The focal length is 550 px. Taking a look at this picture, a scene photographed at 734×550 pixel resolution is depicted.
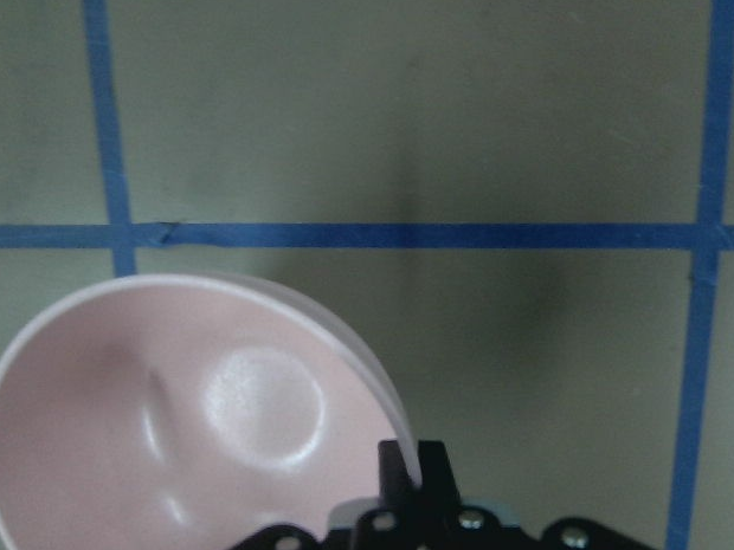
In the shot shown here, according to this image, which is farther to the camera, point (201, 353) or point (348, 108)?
point (348, 108)

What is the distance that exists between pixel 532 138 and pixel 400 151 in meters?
0.05

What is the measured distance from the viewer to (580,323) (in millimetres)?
220

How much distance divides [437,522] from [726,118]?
0.603 feet

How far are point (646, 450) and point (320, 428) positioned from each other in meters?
0.14

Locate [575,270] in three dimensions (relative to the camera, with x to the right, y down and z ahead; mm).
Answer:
(83, -2, 217)

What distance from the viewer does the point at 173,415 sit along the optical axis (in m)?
0.18

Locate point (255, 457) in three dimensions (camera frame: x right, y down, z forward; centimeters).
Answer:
(-3.9, 6.3, 19.0)

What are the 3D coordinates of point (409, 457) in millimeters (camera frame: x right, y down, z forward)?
(11, 46, 137)

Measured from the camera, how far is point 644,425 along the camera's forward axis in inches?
8.88

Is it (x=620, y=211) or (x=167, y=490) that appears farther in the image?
(x=620, y=211)

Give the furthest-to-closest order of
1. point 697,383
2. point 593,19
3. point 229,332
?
1. point 697,383
2. point 593,19
3. point 229,332

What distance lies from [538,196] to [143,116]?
15.9 centimetres

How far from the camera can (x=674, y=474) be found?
22.8 centimetres

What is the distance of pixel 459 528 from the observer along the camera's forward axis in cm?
11.0

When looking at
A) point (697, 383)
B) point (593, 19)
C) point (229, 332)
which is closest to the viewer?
point (229, 332)

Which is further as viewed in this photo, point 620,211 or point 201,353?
point 620,211

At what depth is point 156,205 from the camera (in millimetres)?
225

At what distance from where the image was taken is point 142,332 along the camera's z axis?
0.551ft

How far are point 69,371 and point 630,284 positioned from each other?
0.653ft

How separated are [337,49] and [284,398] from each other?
0.430ft

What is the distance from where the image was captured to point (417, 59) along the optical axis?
0.21m

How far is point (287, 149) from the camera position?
0.713 feet
